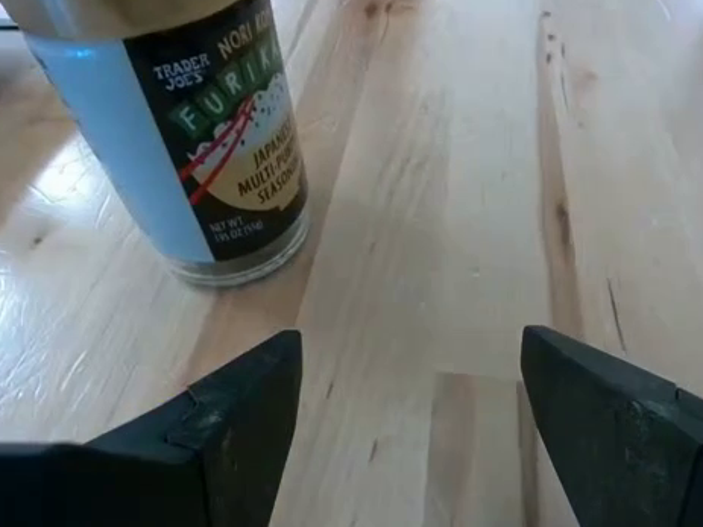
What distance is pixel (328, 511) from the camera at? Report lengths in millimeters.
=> Roughly 124 mm.
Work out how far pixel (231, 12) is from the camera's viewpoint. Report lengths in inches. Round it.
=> Roughly 4 in.
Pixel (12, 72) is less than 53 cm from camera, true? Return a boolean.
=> True
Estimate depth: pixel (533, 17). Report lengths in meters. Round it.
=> Roughly 0.27 m.
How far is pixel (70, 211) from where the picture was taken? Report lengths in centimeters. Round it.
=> Roughly 20 cm.
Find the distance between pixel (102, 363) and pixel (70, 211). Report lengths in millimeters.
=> Roughly 80 mm.
